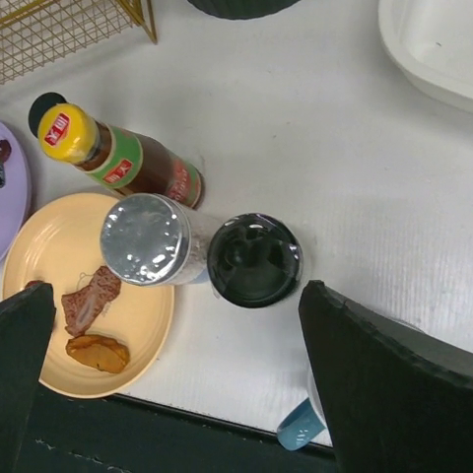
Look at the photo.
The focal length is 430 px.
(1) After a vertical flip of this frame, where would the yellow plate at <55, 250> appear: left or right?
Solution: left
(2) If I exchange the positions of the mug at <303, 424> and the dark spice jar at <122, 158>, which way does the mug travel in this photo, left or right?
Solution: left
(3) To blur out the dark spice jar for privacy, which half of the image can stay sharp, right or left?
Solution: right
